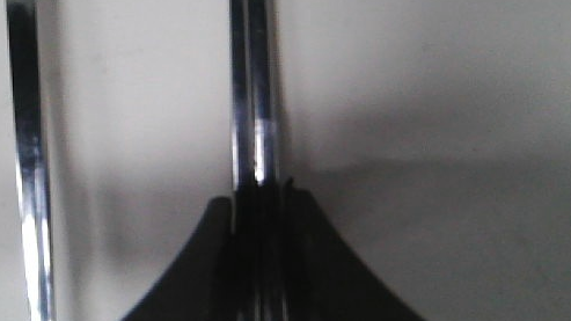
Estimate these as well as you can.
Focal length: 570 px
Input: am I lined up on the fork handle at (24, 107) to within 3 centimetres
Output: No.
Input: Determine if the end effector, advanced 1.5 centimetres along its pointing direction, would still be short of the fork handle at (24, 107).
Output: Yes.
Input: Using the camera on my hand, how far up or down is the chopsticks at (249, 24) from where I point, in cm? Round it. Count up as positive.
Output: 4
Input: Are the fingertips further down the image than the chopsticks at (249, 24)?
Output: Yes.
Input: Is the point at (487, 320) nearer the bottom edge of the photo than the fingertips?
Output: Yes.
